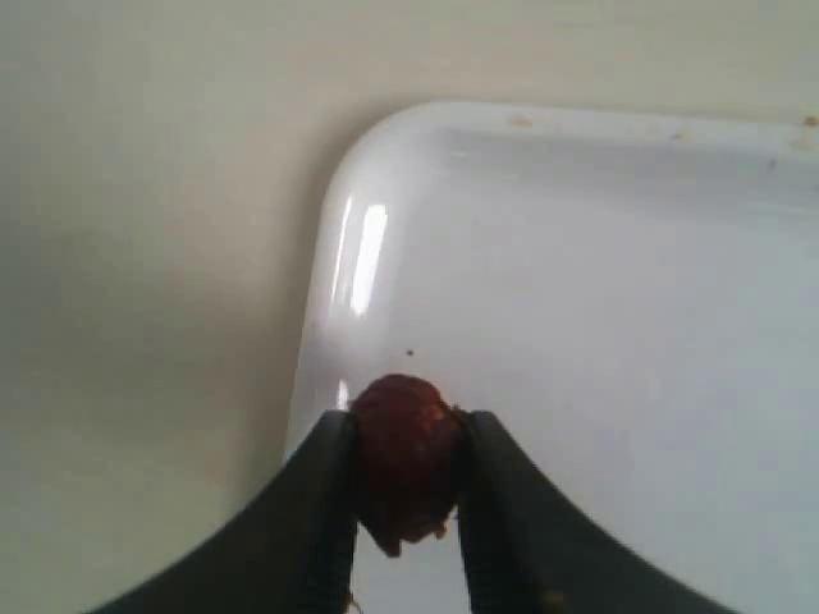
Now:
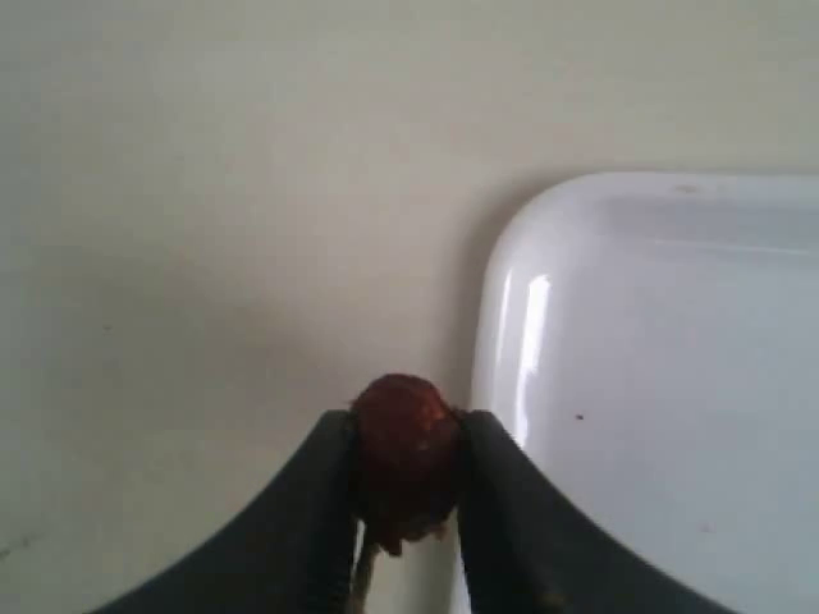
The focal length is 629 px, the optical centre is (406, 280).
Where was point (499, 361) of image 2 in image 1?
[334, 293]
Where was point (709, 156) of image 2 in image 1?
[542, 92]
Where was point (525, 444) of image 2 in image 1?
[356, 377]
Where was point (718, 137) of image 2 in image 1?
[551, 73]
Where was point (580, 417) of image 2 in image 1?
[410, 353]
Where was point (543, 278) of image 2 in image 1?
[381, 209]
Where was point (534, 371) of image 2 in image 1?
[367, 303]
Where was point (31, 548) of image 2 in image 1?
out of view
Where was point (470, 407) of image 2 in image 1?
[304, 340]
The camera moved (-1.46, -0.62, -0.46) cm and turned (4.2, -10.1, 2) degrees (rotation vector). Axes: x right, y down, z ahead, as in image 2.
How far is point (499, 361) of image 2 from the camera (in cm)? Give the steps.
In image 1: (334, 293)
Lens distortion: small
Without the rotation = (334, 293) rotated by (-4.2, 10.1, -2) degrees = (447, 340)
Disparity in x = 447 - 499 = -52 px
Pixels from centre = 447 - 406 = 41 px
Depth = (focal length * move right - pixels from centre * move ahead) / disparity = (629 * (-1.46) - 41 * (-0.46)) / (-52) = (-918.34 - (-18.86)) / (-52) = -899.48 / (-52) = 17.3 cm
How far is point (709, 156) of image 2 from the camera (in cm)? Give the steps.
In image 1: (542, 92)
Lens distortion: small
Without the rotation = (542, 92) rotated by (-4.2, 10.1, -2) degrees = (654, 126)
Disparity in x = 654 - 709 = -55 px
Pixels from centre = 654 - 406 = 248 px
Depth = (focal length * move right - pixels from centre * move ahead) / disparity = (629 * (-1.46) - 248 * (-0.46)) / (-55) = (-918.34 - (-114.08)) / (-55) = -804.26 / (-55) = 14.6 cm
